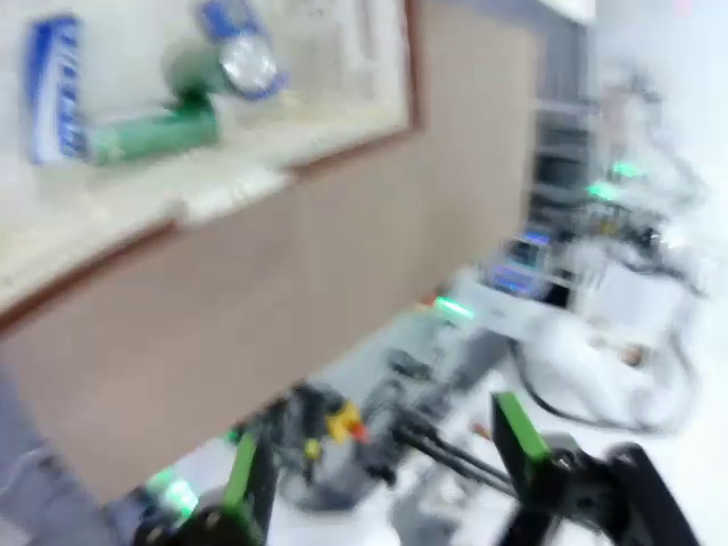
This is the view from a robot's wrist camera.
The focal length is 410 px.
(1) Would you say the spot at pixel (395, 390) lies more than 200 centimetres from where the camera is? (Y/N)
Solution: N.
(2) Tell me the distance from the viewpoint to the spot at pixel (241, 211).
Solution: About 47.3 centimetres.
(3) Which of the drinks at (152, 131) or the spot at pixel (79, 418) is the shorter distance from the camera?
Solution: The drinks at (152, 131).
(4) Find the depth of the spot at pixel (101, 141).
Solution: About 31.2 centimetres.
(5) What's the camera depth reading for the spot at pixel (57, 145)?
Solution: About 27.9 centimetres.
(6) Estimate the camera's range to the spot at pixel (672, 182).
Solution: About 324.0 centimetres.
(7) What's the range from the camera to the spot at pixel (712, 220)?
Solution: About 304.0 centimetres.
